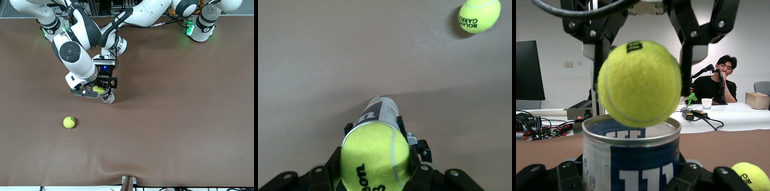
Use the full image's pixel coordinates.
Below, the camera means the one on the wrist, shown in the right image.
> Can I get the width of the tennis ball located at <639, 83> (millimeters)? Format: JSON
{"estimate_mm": 55}
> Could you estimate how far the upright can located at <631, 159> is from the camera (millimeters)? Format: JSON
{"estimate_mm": 87}
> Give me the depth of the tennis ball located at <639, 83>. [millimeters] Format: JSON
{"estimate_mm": 91}
